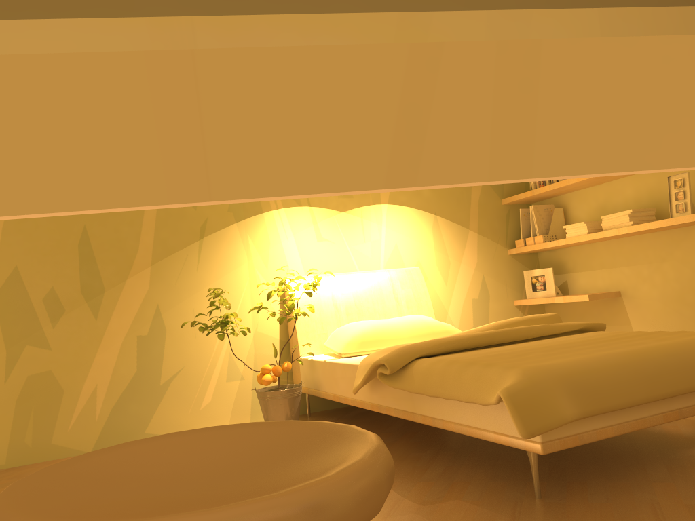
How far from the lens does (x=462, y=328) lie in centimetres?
448

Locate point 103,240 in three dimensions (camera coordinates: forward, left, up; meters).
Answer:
(3.52, 1.43, 0.12)

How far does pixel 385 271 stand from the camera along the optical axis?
4.19 metres

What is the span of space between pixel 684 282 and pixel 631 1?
406 centimetres

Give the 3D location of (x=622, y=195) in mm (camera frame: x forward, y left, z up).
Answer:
(4084, -1867, 440)

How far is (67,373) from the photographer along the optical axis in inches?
132

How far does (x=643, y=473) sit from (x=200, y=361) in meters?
2.50

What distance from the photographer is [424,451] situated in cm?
265

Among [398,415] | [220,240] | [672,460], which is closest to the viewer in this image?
[672,460]

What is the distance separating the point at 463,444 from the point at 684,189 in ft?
6.77

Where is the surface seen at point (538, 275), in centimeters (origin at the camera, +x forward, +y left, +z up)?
(455, -144, -12)

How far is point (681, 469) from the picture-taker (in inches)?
80.7

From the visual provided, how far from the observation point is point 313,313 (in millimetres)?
3829

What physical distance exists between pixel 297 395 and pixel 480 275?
1.93 metres

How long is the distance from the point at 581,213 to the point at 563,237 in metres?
0.22

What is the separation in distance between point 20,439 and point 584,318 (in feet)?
12.3

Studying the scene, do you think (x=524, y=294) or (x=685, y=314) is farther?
(x=524, y=294)

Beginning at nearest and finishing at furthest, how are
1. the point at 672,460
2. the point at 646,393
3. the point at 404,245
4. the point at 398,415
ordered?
1. the point at 646,393
2. the point at 672,460
3. the point at 398,415
4. the point at 404,245

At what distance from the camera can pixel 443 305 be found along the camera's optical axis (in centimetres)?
443

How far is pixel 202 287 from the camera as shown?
3.72 meters

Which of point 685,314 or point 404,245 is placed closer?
point 685,314

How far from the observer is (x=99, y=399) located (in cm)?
342
